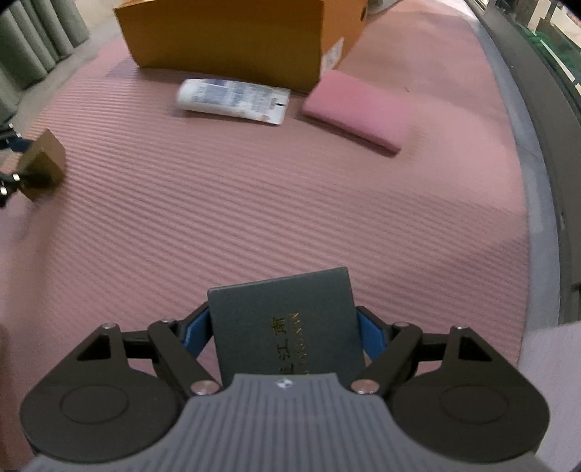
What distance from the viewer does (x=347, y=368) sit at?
111 millimetres

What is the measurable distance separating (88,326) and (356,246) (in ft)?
0.762

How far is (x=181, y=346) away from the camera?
0.076m

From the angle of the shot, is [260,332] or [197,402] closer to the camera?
[197,402]

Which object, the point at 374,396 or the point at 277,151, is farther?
the point at 277,151

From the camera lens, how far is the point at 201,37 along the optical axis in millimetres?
208

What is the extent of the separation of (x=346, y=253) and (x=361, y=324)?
0.289ft

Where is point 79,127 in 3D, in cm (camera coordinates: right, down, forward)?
(-27.7, -16.0, 23.5)

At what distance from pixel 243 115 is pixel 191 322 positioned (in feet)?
0.686

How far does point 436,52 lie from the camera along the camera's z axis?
0.306 m

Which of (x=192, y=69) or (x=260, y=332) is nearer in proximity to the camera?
(x=260, y=332)

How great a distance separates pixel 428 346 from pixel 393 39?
44.3 cm

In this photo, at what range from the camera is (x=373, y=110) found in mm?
230

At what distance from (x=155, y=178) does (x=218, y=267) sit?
4.25 inches

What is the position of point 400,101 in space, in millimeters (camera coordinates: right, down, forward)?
(110, -158, 236)

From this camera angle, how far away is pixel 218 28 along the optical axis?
0.193m

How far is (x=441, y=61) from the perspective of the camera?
0.972 feet

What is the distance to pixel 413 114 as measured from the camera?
250mm

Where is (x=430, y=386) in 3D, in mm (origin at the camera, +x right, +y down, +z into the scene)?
(33, 33, 55)

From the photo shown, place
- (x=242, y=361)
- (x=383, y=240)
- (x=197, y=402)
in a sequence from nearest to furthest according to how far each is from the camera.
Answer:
(x=197, y=402), (x=242, y=361), (x=383, y=240)

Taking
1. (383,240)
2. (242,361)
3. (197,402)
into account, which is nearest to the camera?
(197,402)

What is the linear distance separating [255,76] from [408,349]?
293 millimetres

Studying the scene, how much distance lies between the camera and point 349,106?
9.03 inches
